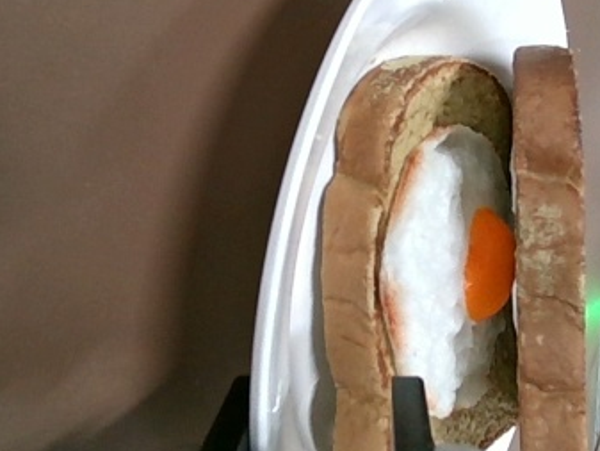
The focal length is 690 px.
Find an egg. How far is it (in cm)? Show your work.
Location: (447, 237)
Edges: (437, 416), (455, 127)
Size in the image = √((455 - 437)² + (416 - 127)²) = 290 px
Physical size ≈ 8.6 cm
Distance from the camera = focal length × physical size / size in the image = 690 × 8.6 / 290 = 20.5 cm
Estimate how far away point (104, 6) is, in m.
0.127
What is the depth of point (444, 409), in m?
0.207
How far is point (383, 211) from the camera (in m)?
0.179
